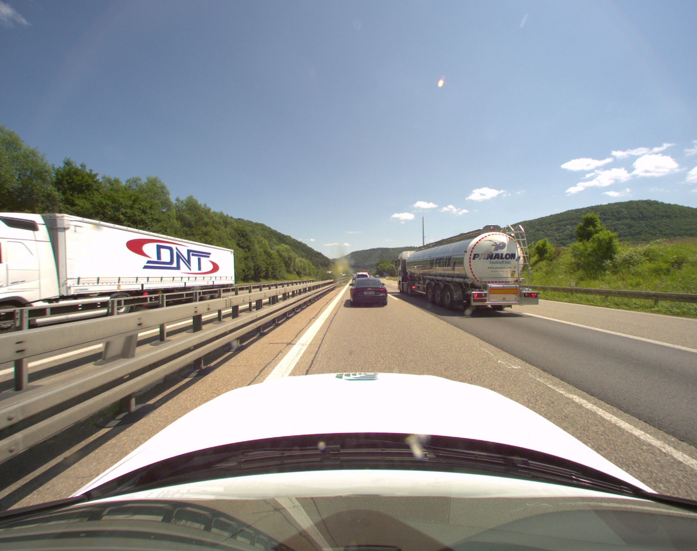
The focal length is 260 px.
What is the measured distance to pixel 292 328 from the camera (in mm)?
7536

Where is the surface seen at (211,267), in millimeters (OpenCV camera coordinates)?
(-10599, -452, 19530)

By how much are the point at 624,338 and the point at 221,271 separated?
2260 centimetres

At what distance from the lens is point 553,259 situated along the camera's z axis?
78.1 ft

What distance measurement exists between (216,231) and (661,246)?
54833mm

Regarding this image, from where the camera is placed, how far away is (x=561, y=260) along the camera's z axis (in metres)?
22.8

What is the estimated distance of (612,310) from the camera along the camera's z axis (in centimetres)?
1070

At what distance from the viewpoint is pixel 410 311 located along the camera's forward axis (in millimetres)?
10675

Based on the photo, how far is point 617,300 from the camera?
38.7 feet

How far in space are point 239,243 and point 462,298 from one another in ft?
181

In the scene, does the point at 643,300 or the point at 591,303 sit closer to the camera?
the point at 643,300

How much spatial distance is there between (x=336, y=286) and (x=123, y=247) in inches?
785

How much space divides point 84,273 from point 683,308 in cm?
2249

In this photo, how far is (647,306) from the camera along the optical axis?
10.6 m

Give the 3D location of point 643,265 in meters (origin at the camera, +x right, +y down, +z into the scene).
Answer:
(16.25, -0.45, 14.62)

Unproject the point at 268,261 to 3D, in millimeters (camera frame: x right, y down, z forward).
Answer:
(-23506, -3258, 72062)

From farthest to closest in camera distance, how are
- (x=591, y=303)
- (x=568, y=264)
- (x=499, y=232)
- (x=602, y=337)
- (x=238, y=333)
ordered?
(x=568, y=264) > (x=591, y=303) > (x=499, y=232) > (x=602, y=337) > (x=238, y=333)

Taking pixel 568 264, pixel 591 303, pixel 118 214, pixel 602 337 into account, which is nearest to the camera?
pixel 602 337

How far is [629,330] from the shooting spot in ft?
22.5

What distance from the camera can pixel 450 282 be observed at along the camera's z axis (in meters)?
11.1

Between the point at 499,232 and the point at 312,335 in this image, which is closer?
the point at 312,335

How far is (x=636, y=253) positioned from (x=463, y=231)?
513 inches

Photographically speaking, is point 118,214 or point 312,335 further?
point 118,214
